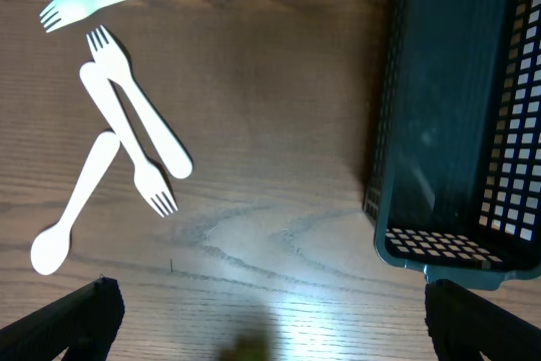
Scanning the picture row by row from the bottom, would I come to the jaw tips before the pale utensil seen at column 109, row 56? yes
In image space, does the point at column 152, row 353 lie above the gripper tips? no
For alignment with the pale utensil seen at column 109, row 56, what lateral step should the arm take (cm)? 14.9 centimeters to the left
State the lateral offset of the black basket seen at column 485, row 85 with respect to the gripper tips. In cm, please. 20.2 centimeters to the right
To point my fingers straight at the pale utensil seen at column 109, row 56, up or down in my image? up
